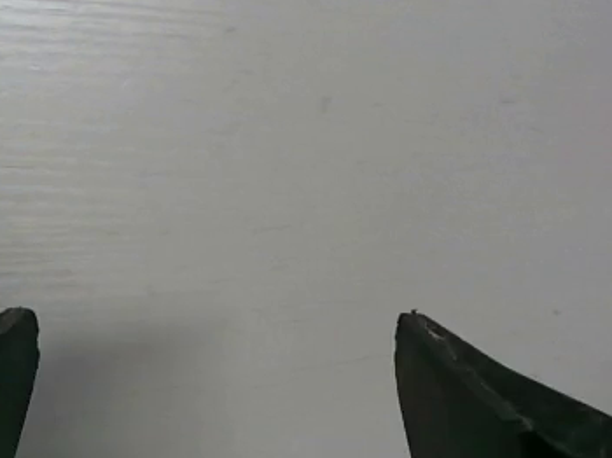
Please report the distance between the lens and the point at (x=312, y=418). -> 11.6 inches
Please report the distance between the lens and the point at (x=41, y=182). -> 8.5 inches
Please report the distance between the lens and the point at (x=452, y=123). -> 12.2 inches
